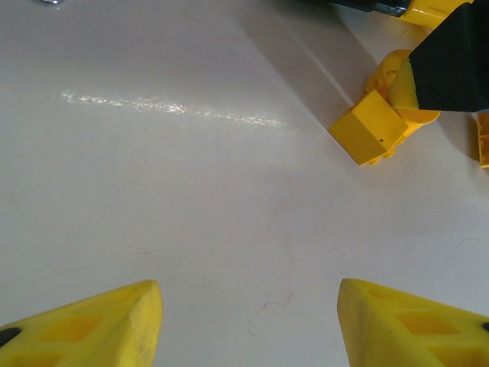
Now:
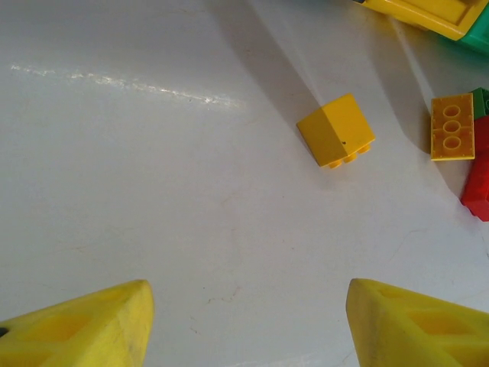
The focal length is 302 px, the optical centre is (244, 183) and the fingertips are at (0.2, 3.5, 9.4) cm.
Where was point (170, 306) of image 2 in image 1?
[229, 310]
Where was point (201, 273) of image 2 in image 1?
[256, 278]
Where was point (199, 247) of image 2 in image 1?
[254, 253]
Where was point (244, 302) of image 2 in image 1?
[298, 307]
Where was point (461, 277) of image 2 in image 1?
out of view
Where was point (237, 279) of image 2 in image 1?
[290, 285]
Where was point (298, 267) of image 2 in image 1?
[349, 273]
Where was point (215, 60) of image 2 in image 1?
[260, 78]
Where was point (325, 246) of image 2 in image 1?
[375, 253]
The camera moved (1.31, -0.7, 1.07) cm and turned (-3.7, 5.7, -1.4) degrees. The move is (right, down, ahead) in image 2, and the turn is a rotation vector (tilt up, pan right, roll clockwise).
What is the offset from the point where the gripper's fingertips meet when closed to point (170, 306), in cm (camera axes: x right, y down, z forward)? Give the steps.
In image 1: (229, 310)
Lens distortion: small
Corrected for the turn = (229, 310) rotated by (3.7, -5.7, 1.4) degrees = (197, 288)
Disparity in x = 197 - 170 = 27 px
Pixels from centre = 197 - 244 = -47 px
Depth = (focal length · move right - pixels from centre · move ahead) / disparity = (302 · 1.31 - (-47) · 1.07) / 27 = (395.62 - (-50.29)) / 27 = 445.91 / 27 = 16.5 cm
Right of the camera = (x - centre x) · depth / focal length = (170 - 244) · 16.5 / 302 = -4.0 cm
Down from the camera = (y - centre y) · depth / focal length = (306 - 183) · 16.5 / 302 = 6.7 cm
From the fingertips = (right, down, depth) - fingertips = (-4.0, 6.7, 16.5) - (0.2, 3.5, 9.4) = (-4.2, 3.2, 7.1) cm
Between the fingers? no
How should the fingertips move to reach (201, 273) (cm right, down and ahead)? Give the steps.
In image 1: (256, 278)
Lens distortion: small
Corrected for the turn = (256, 278) rotated by (3.7, -5.7, 1.4) degrees = (224, 257)
Disparity in x = 224 - 201 = 23 px
Pixels from centre = 224 - 244 = -20 px
Depth = (focal length · move right - pixels from centre · move ahead) / disparity = (302 · 1.31 - (-20) · 1.07) / 23 = (395.62 - (-21.4)) / 23 = 417.02 / 23 = 18.1 cm
Right of the camera = (x - centre x) · depth / focal length = (201 - 244) · 18.1 / 302 = -2.6 cm
Down from the camera = (y - centre y) · depth / focal length = (273 - 183) · 18.1 / 302 = 5.4 cm
From the fingertips = (right, down, depth) - fingertips = (-2.6, 5.4, 18.1) - (0.2, 3.5, 9.4) = (-2.8, 1.9, 8.7) cm
Between the fingers? no
